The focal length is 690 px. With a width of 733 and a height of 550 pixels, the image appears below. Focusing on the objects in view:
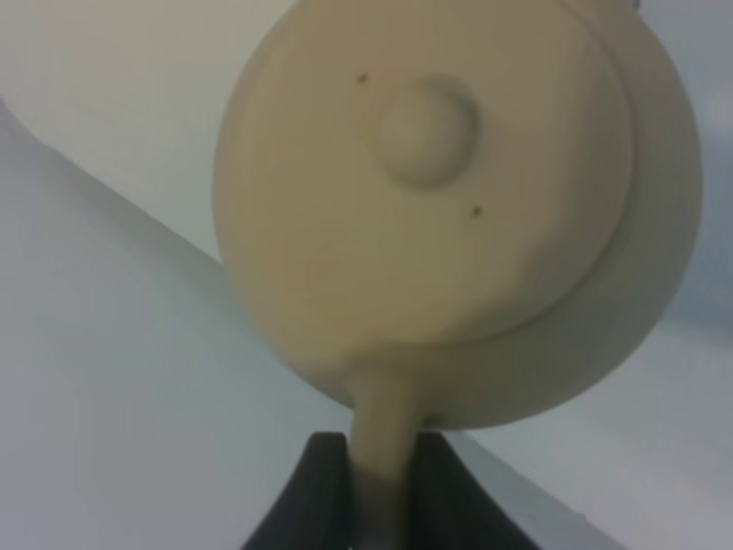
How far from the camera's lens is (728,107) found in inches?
8.66

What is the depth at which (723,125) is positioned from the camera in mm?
225

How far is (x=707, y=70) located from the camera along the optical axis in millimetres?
216

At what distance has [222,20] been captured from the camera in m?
0.287

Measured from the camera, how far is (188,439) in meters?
0.380

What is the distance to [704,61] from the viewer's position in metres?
0.215

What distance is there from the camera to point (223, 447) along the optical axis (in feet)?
1.251
